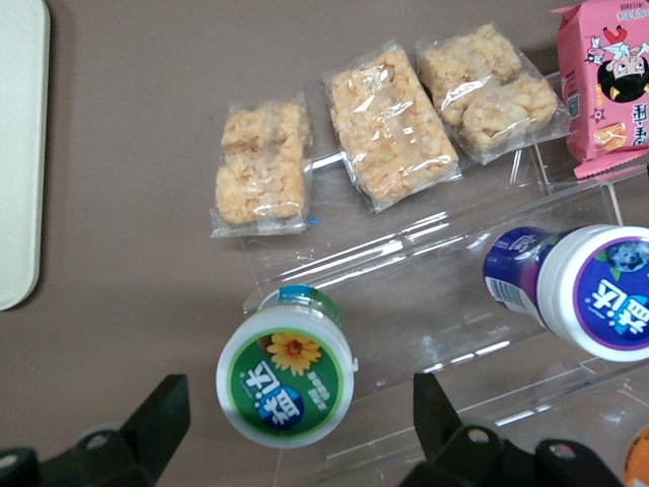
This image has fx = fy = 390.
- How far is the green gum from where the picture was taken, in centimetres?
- 15.3 centimeters
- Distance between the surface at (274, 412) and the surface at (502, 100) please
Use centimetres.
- 24.4 centimeters
